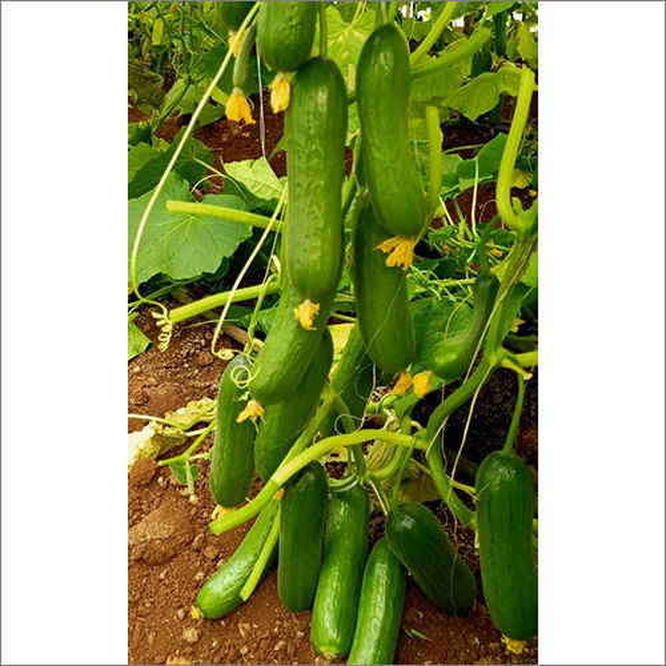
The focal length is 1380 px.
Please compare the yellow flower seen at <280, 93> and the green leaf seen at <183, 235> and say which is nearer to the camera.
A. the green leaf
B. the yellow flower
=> B
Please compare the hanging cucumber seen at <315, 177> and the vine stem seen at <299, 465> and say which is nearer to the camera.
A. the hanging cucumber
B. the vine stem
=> A
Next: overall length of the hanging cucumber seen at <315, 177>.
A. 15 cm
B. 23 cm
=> A
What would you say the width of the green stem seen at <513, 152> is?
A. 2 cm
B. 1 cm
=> B
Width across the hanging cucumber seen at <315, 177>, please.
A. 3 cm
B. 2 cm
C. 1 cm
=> A
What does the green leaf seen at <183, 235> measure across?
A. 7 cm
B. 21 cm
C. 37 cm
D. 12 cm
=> D
